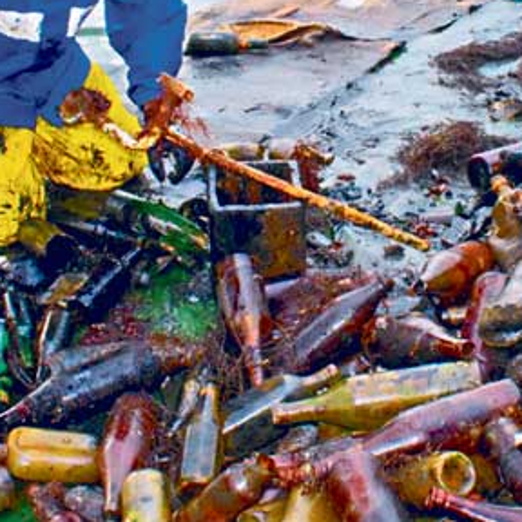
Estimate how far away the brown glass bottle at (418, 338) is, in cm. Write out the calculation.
Endpoints: (367, 349), (468, 344)
Actual span ≈ 29.9 cm
Apparent span = sqrt((468 - 367)^2 + (349 - 344)^2) = 101 px
Focal length ≈ 1180 px
Distance = focal length * actual span / apparent span = 1180 * 29.9 / 101 = 349.3 cm
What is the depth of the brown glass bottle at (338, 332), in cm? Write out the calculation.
Endpoints: (280, 373), (390, 281)
Actual span ≈ 43.9 cm
Apparent span = sqrt((390 - 280)^2 + (373 - 281)^2) = 143 px
Distance = focal length * actual span / apparent span = 1180 * 43.9 / 143 = 362.3 cm
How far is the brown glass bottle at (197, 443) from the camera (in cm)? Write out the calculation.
Endpoints: (209, 382), (196, 489)
Actual span ≈ 29.3 cm
Apparent span = sqrt((209 - 196)^2 + (489 - 382)^2) = 108 px
Distance = focal length * actual span / apparent span = 1180 * 29.3 / 108 = 320.1 cm
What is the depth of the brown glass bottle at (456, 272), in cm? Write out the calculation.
Endpoints: (482, 241), (429, 297)
Actual span ≈ 24.8 cm
Apparent span = sqrt((482 - 429)^2 + (297 - 241)^2) = 77 px
Distance = focal length * actual span / apparent span = 1180 * 24.8 / 77 = 380.1 cm
